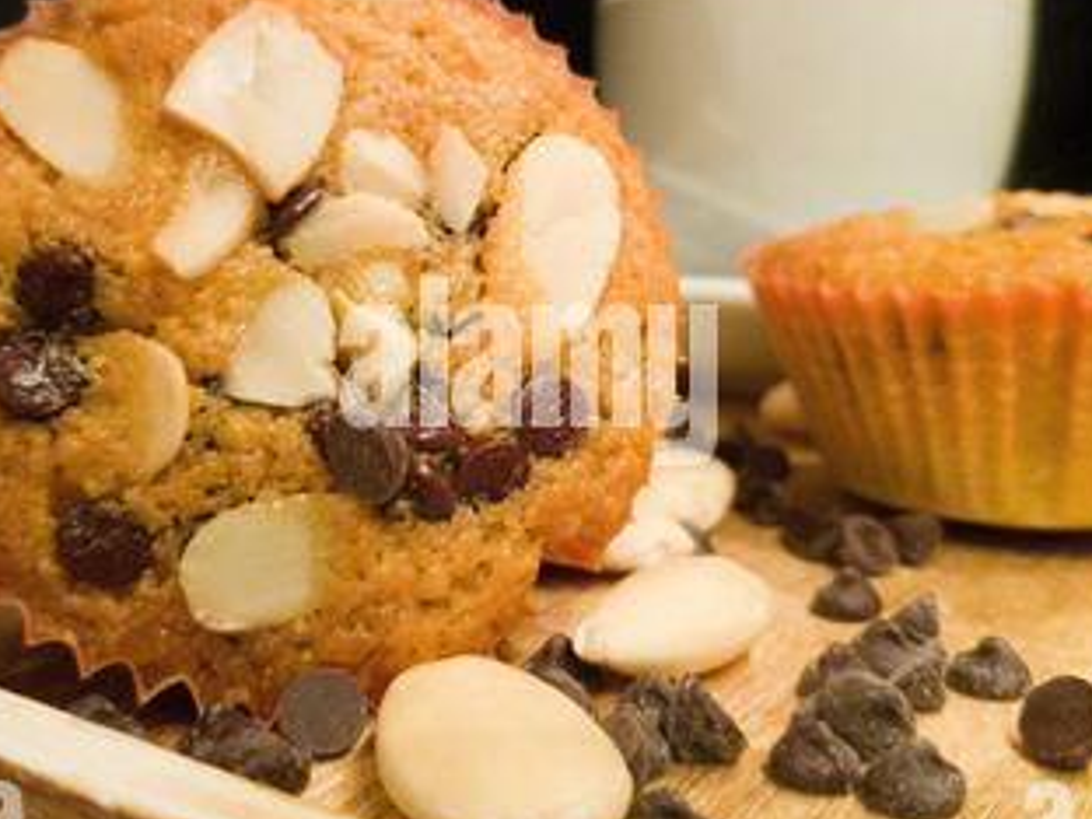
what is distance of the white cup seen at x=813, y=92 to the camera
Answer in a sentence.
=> The depth of the white cup seen at x=813, y=92 is 0.322 m.
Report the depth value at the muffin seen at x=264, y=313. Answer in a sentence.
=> Judging by eye, the muffin seen at x=264, y=313 is 0.172 m from the camera.
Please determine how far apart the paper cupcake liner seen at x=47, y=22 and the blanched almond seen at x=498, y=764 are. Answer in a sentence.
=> The distance separating the paper cupcake liner seen at x=47, y=22 and the blanched almond seen at x=498, y=764 is roughly 0.078 m.
